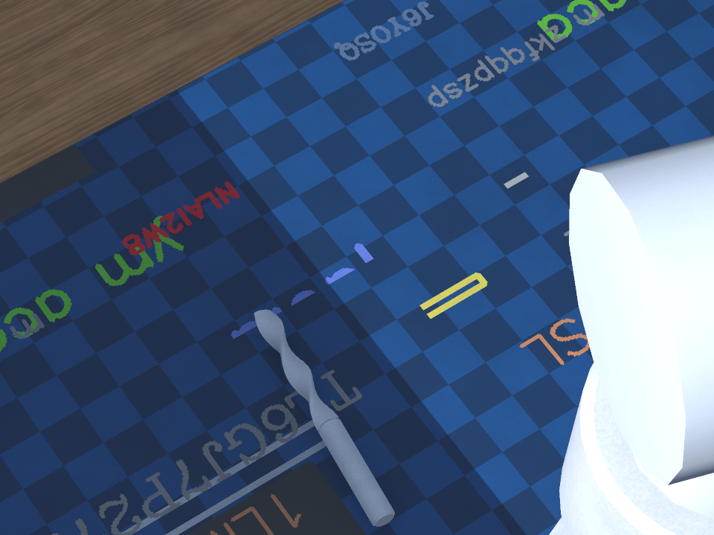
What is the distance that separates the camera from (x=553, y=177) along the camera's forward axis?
3.253 feet

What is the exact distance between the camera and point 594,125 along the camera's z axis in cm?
100.6

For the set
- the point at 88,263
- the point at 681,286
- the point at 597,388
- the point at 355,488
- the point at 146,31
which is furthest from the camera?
the point at 146,31

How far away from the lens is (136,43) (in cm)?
197.0

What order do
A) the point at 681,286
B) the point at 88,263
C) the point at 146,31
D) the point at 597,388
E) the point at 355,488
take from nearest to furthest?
the point at 681,286 → the point at 597,388 → the point at 355,488 → the point at 88,263 → the point at 146,31

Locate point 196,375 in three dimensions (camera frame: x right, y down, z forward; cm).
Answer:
(-6.5, 4.4, 94.0)

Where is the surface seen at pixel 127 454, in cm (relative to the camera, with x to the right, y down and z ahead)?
(-9.1, 7.4, 92.1)

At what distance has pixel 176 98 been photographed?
101.2 cm

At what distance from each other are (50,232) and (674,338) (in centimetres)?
54.2

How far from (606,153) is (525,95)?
0.045 meters

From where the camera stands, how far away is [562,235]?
3.203ft

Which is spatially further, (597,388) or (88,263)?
(88,263)

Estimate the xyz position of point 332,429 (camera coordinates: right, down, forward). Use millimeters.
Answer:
(-9, 64, 916)

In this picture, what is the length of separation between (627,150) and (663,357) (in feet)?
1.730

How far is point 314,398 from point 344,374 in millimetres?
22

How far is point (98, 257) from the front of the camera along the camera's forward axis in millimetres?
969

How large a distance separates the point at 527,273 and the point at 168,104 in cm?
17.5

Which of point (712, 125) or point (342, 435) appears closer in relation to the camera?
point (342, 435)

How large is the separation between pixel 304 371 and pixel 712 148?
45.4 centimetres

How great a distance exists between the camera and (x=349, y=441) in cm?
91.4

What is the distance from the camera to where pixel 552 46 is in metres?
1.028

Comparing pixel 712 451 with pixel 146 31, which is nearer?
pixel 712 451

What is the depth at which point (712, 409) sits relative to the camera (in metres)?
0.475
